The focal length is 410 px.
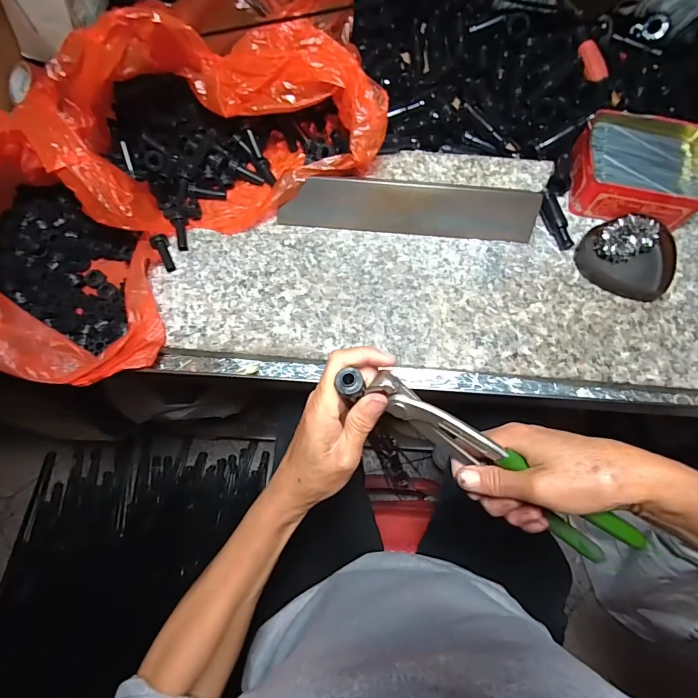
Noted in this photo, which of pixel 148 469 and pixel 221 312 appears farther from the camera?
pixel 148 469

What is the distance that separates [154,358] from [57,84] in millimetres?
254

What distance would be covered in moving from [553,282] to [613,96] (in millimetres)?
239

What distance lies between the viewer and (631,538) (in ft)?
0.860

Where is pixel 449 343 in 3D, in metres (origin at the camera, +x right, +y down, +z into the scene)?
(0.098, -0.006, 0.400)

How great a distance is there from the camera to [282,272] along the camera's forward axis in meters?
0.422

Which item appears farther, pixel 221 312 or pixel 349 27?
pixel 349 27

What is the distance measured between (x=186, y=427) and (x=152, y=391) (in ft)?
1.441

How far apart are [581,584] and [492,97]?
111.3 centimetres

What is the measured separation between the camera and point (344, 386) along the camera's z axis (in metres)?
0.270

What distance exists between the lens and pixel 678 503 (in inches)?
9.03

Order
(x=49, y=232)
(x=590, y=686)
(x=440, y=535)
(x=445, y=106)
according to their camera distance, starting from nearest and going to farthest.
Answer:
(x=590, y=686), (x=49, y=232), (x=445, y=106), (x=440, y=535)

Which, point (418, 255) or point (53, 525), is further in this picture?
point (53, 525)

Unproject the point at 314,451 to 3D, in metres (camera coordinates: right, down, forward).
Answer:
(-0.023, 0.070, 0.277)

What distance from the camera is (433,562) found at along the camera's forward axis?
44.6 centimetres

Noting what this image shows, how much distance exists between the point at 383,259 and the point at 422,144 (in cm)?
16.2

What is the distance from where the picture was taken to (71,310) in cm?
42.2

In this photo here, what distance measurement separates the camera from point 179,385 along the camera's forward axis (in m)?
0.666

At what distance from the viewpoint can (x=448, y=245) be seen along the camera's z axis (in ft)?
1.430

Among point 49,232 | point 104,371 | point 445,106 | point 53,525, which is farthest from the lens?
point 53,525

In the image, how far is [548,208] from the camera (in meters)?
0.434

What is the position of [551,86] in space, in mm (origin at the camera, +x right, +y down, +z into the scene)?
(227, -294, 460)

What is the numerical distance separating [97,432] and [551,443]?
0.945 m
